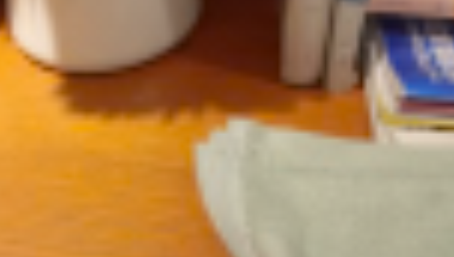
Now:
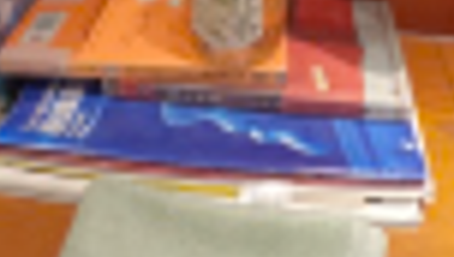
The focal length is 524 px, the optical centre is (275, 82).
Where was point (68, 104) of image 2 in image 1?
[447, 50]
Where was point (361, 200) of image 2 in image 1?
out of view
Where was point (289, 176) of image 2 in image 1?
out of view
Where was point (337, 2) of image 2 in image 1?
out of view
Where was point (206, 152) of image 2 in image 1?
out of view
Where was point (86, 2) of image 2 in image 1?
out of view
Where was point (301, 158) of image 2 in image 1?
out of view
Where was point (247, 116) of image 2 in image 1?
out of view
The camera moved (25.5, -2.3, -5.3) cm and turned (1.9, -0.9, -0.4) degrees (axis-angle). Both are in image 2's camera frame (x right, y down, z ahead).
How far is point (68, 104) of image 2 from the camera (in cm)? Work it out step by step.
Match in image 1: (447, 50)
Lens distortion: too large to triangulate
Depth by eye ≈ 35.1 cm
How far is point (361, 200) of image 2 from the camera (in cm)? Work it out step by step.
Match in image 1: out of view, so can't triangulate
Depth by eye ≈ 31.6 cm
